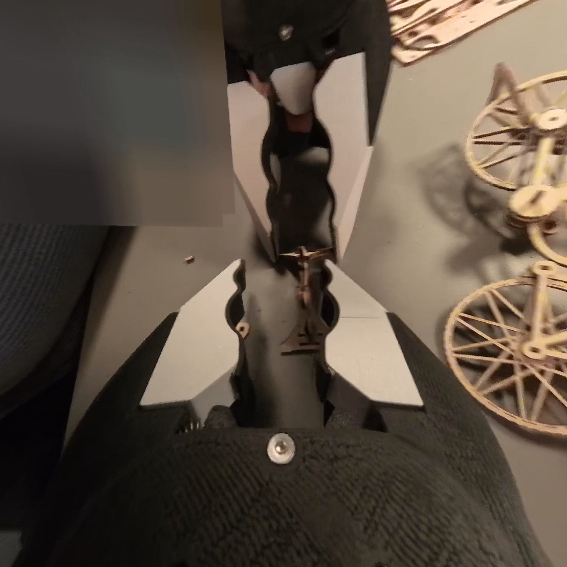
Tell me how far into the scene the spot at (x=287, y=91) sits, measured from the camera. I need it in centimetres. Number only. 13.9
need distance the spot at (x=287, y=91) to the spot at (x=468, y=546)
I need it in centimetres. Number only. 18.6
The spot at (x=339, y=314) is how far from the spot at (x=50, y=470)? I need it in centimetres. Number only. 34.7
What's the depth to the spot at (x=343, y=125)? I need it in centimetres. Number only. 12.4
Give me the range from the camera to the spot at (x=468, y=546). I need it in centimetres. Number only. 3.8
